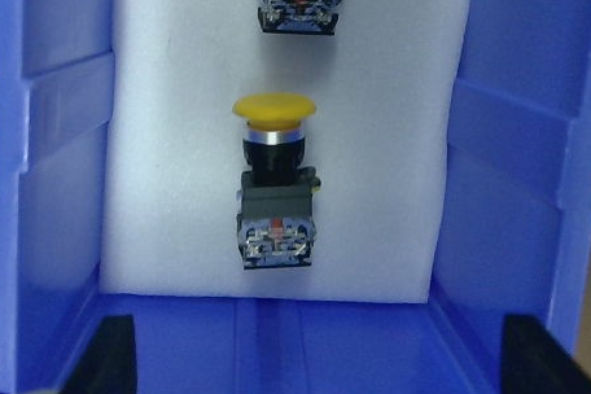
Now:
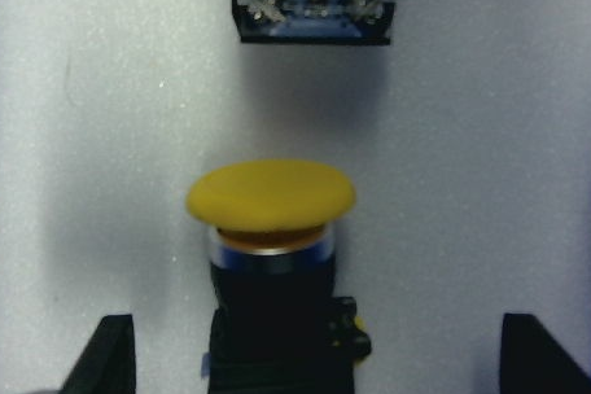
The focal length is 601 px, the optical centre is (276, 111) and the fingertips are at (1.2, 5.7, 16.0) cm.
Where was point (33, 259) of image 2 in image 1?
[146, 143]
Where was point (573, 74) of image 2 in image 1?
[433, 52]
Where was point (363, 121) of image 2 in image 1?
[322, 74]
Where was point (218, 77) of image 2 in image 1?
[248, 48]
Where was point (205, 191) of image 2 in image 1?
[241, 104]
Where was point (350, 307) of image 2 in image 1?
[312, 170]
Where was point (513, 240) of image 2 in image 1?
[400, 140]
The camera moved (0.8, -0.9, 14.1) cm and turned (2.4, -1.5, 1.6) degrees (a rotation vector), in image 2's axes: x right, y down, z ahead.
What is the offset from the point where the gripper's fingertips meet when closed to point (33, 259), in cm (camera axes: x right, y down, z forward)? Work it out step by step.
Same point in image 1: (146, 143)
Lens distortion: small
Without the rotation = (146, 143) rotated by (-2.4, 1.5, -1.6) degrees = (163, 171)
Disparity in x = 163 - 33 = 130 px
Pixels from centre = 163 - 276 = -113 px
Depth = (focal length × move right - pixels from centre × move ahead) / disparity = (601 × 0.8 - (-113) × 14.1) / 130 = (480.8 - (-1593.3)) / 130 = 2074.1 / 130 = 16.0 cm
Right of the camera = (x - centre x) × depth / focal length = (33 - 276) × 16.0 / 601 = -6.5 cm
Down from the camera = (y - centre y) × depth / focal length = (259 - 111) × 16.0 / 601 = 3.9 cm
From the fingertips = (right, down, depth) - fingertips = (-6.5, 3.9, 16.0) - (1.2, 5.7, 16.0) = (-7.7, -1.8, 0.0) cm
Is that point where the fingertips would close? no
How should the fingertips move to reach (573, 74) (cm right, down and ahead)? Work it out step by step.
Same point in image 1: (433, 52)
Lens distortion: small
Without the rotation = (433, 52) rotated by (-2.4, 1.5, -1.6) degrees = (448, 72)
Disparity in x = 448 - 573 = -125 px
Pixels from centre = 448 - 276 = 172 px
Depth = (focal length × move right - pixels from centre × move ahead) / disparity = (601 × 0.8 - 172 × 14.1) / (-125) = (480.8 - 2425.2) / (-125) = -1944.4 / (-125) = 15.6 cm
Right of the camera = (x - centre x) × depth / focal length = (573 - 276) × 15.6 / 601 = 7.7 cm
Down from the camera = (y - centre y) × depth / focal length = (74 - 111) × 15.6 / 601 = -1.0 cm
From the fingertips = (right, down, depth) - fingertips = (7.7, -1.0, 15.6) - (1.2, 5.7, 16.0) = (6.5, -6.7, -0.4) cm
Is that point where the fingertips would close? no
